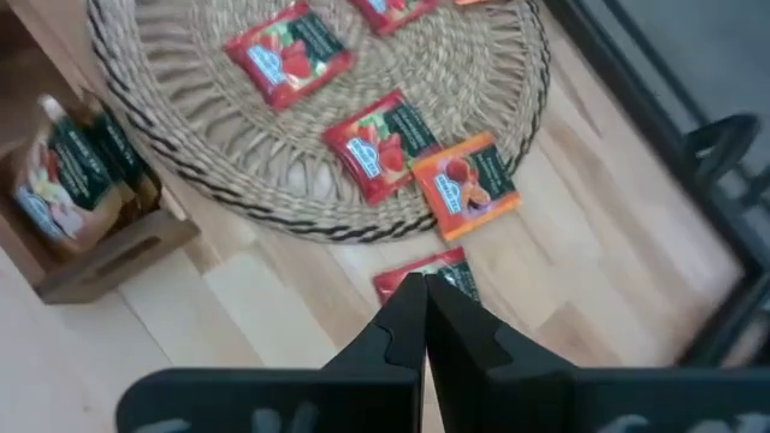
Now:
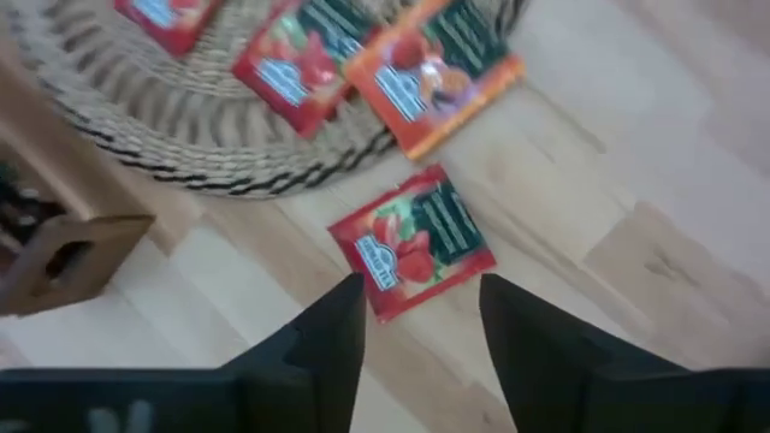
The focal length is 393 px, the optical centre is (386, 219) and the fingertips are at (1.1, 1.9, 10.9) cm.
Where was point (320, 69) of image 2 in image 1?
[395, 158]
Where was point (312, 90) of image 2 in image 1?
[385, 172]
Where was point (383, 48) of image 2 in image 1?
[441, 160]
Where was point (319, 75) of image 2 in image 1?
[393, 162]
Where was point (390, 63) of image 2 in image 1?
[445, 171]
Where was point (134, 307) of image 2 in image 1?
[136, 316]
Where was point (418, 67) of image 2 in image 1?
[462, 181]
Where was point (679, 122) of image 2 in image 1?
[589, 259]
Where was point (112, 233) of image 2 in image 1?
[173, 238]
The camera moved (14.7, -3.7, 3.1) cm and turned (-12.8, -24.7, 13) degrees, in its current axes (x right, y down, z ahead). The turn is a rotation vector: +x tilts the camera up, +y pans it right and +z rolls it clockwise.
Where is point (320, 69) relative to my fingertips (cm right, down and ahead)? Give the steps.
Same point in image 1: (395, 158)
Lens distortion: small
Without the rotation = (395, 158) rotated by (12.8, 24.7, -13) degrees = (555, 28)
Shift in x = 555 - 320 = 235 px
Pixels from centre = 555 - 386 = 169 px
Depth = (focal length · move right - pixels from centre · move ahead) / shift = (393 · 14.7 - 169 · 3.1) / 235 = (5777.1 - 523.9) / 235 = 5253.2 / 235 = 22.4 cm
Right of the camera = (x - centre x) · depth / focal length = (320 - 386) · 22.4 / 393 = -3.8 cm
Down from the camera = (y - centre y) · depth / focal length = (69 - 219) · 22.4 / 393 = -8.5 cm
Offset = (right, down, depth) - fingertips = (-3.8, -8.5, 22.4) - (1.1, 1.9, 10.9) = (-4.9, -10.4, 11.5) cm
Would the fingertips close on that exact spot? no
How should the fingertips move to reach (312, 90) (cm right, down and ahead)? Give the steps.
Same point in image 1: (385, 172)
Lens distortion: small
Without the rotation = (385, 172) rotated by (12.8, 24.7, -13) degrees = (546, 49)
Shift in x = 546 - 312 = 234 px
Pixels from centre = 546 - 386 = 160 px
Depth = (focal length · move right - pixels from centre · move ahead) / shift = (393 · 14.7 - 160 · 3.1) / 234 = (5777.1 - 496) / 234 = 5281.1 / 234 = 22.6 cm
Right of the camera = (x - centre x) · depth / focal length = (312 - 386) · 22.6 / 393 = -4.3 cm
Down from the camera = (y - centre y) · depth / focal length = (90 - 219) · 22.6 / 393 = -7.4 cm
Offset = (right, down, depth) - fingertips = (-4.3, -7.4, 22.6) - (1.1, 1.9, 10.9) = (-5.4, -9.3, 11.7) cm
Would the fingertips close on that exact spot? no
